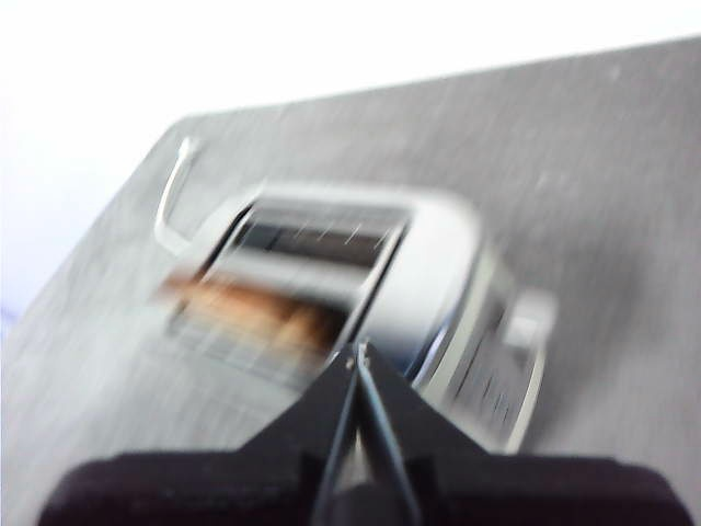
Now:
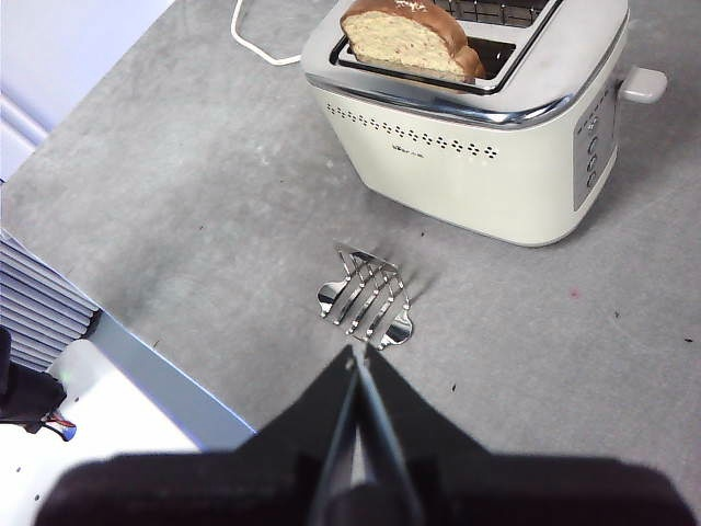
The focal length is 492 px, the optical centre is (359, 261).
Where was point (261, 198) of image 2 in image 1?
[177, 425]
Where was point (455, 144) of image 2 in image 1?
hidden
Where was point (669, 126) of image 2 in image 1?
[607, 298]
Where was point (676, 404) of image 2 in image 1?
out of view
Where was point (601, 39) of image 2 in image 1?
[452, 284]
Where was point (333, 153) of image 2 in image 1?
hidden
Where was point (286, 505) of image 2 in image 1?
on the gripper
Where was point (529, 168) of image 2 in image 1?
hidden
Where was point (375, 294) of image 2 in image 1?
out of view
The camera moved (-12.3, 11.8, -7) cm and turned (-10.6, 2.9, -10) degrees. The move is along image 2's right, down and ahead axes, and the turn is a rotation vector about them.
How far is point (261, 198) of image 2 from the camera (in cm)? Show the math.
In image 1: (177, 425)
Lens distortion: small
With the camera's turn undone = (177, 425) rotated by (10.6, -2.9, 10) degrees = (138, 296)
Disparity in x = 138 - 261 = -123 px
Pixels from centre = 138 - 359 = -221 px
Depth = (focal length · move right - pixels from centre · move ahead) / disparity = (492 · (-12.3) - (-221) · (-7)) / (-123) = (-6051.6 - 1547) / (-123) = -7598.6 / (-123) = 61.8 cm
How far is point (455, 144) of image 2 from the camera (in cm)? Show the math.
In image 1: hidden, so can't triangulate
Estimated depth ≈ 36.6 cm
